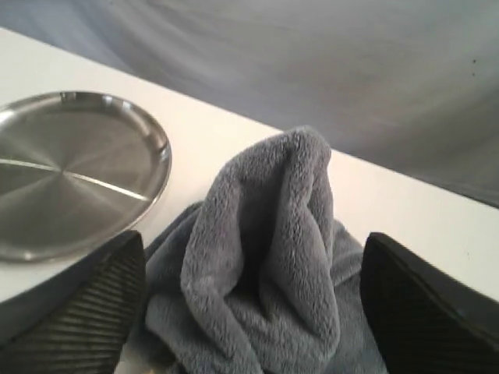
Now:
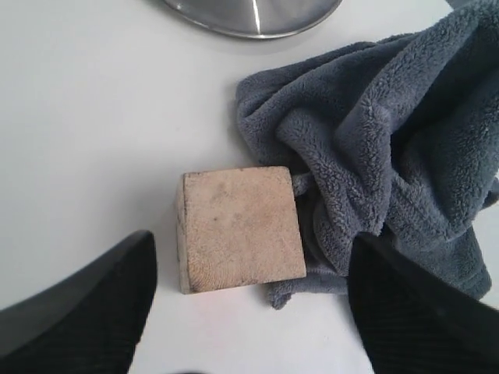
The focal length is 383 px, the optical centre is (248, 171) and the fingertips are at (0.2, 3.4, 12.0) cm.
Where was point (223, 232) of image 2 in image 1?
out of view
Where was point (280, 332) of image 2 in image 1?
out of view
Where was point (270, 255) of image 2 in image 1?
out of view
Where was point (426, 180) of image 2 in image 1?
[282, 310]
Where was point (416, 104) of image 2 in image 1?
[238, 249]
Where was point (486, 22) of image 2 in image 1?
[242, 176]
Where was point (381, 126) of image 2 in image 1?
[206, 296]
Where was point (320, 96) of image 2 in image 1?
[166, 276]
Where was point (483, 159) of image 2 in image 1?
[307, 276]
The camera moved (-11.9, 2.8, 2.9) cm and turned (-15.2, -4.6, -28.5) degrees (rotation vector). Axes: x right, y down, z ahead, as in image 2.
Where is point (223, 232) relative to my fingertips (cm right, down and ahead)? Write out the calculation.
In image 1: out of view, so can't triangulate
Estimated depth: about 25.1 cm
Right of the camera = (x - centre x) * depth / focal length = (223 - 248) * 25.1 / 383 = -1.6 cm
Down from the camera = (y - centre y) * depth / focal length = (232 - 171) * 25.1 / 383 = 4.0 cm
Offset = (right, down, depth) - fingertips = (-1.6, 4.0, 25.1) - (0.2, 3.4, 12.0) = (-1.8, 0.6, 13.1) cm
Between the fingers? no
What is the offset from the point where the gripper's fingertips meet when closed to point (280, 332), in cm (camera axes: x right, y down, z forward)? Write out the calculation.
In image 1: out of view, so can't triangulate
Estimated depth: about 32.0 cm
Right of the camera: about 2.6 cm
Down from the camera: about 13.3 cm
Offset = (right, down, depth) - fingertips = (2.6, 13.3, 32.0) - (0.2, 3.4, 12.0) = (2.4, 9.9, 20.0) cm
Between the fingers? no
